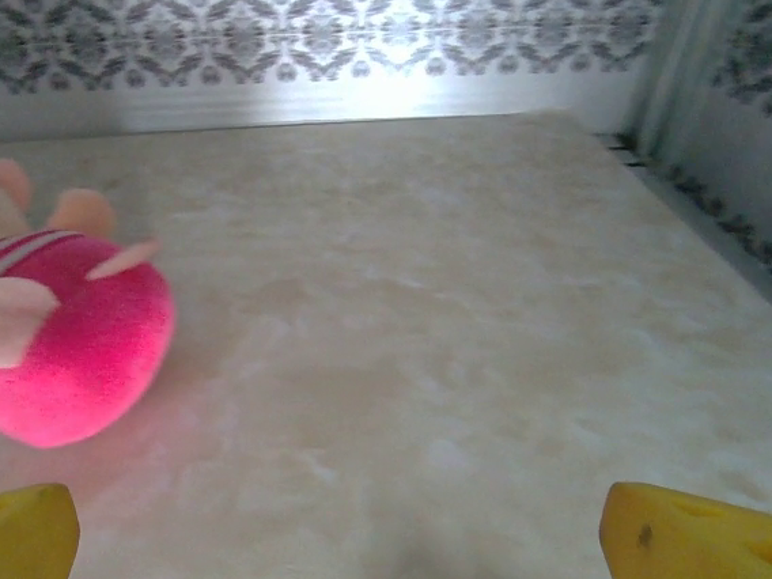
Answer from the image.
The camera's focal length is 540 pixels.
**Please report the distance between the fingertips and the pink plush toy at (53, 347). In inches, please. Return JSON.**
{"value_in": 5.1}

